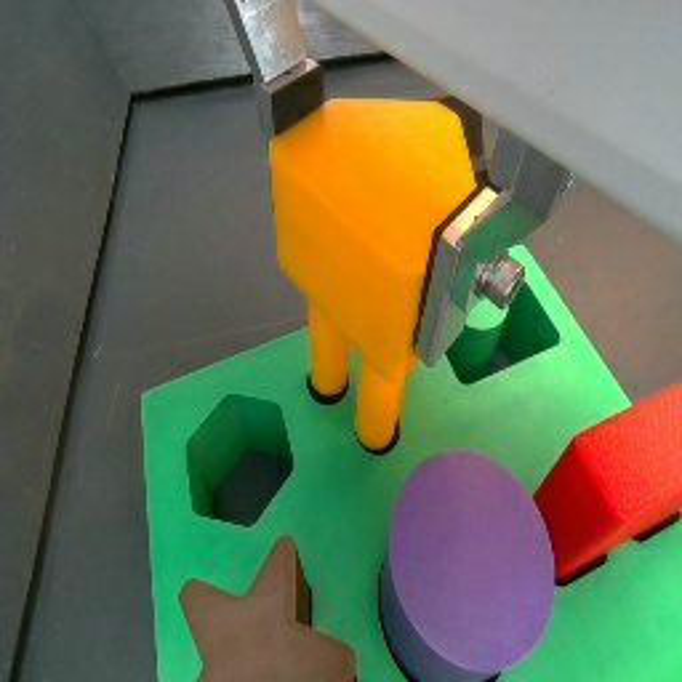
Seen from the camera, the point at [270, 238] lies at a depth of 33.4cm.
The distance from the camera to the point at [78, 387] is 27.8cm.
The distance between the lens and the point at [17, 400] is 24.3cm.
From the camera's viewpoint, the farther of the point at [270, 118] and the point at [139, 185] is the point at [139, 185].
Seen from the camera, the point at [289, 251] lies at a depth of 15.0cm.
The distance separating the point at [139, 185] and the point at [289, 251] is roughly 28.4cm.
